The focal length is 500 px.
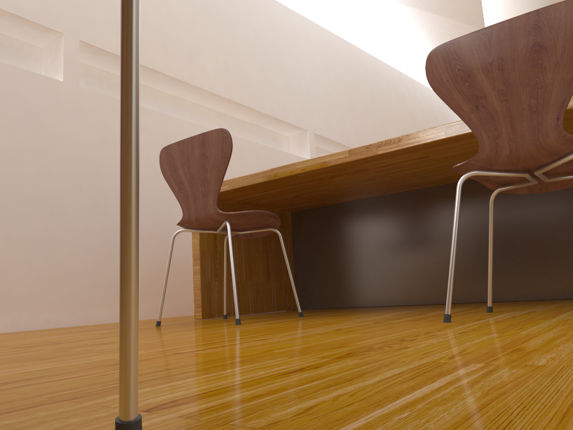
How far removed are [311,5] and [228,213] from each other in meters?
3.74

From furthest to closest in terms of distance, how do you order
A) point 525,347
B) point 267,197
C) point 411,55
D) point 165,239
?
point 411,55 > point 165,239 > point 267,197 > point 525,347

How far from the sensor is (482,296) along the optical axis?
7.23ft

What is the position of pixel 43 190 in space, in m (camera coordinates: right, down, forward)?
(-1.14, -0.11, 2.33)

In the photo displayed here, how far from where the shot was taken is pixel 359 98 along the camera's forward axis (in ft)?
16.9

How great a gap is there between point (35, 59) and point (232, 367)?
2557 mm

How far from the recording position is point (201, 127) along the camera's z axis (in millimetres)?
3226

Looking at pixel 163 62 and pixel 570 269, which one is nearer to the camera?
pixel 570 269

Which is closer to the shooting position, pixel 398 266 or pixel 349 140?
pixel 398 266

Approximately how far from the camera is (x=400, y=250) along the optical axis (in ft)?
8.05

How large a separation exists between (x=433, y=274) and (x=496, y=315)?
3.38ft

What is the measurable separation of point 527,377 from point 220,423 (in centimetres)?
29

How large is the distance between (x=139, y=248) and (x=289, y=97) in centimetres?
199

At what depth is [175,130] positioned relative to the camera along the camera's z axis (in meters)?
3.04

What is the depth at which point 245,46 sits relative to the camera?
373 cm

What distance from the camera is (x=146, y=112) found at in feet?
9.47

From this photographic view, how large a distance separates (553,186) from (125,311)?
1365 millimetres

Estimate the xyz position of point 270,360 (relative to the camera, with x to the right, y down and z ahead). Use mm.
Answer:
(-22, 201, 688)

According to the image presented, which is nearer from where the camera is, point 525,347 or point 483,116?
point 525,347

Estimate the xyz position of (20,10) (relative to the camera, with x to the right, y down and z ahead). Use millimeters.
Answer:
(-1265, -972, 2364)

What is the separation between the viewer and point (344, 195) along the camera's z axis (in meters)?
2.48

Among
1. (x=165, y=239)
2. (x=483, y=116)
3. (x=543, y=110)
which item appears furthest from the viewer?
(x=165, y=239)

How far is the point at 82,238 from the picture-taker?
2449 mm
